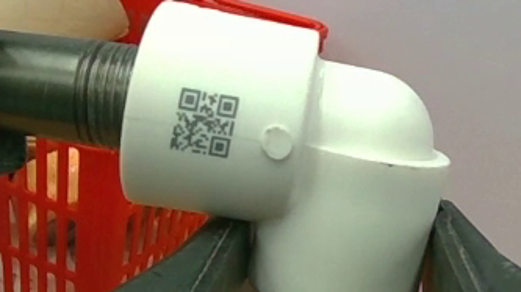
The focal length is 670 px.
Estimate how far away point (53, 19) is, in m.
0.58
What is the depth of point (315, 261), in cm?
11.4
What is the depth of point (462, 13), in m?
0.61
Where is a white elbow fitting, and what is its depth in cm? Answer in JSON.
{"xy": [276, 138], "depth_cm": 10.5}
